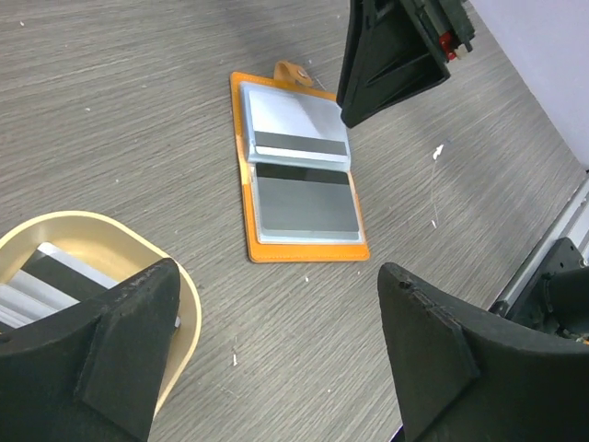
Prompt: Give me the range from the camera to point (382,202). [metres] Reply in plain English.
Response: The distance from the camera to point (382,202) is 0.359 m.

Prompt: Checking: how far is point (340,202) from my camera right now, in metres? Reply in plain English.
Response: The depth of point (340,202) is 0.322 m.

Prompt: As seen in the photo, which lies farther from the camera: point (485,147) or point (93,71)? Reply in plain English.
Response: Ranking point (485,147) and point (93,71) by depth, the farther comes out as point (485,147).

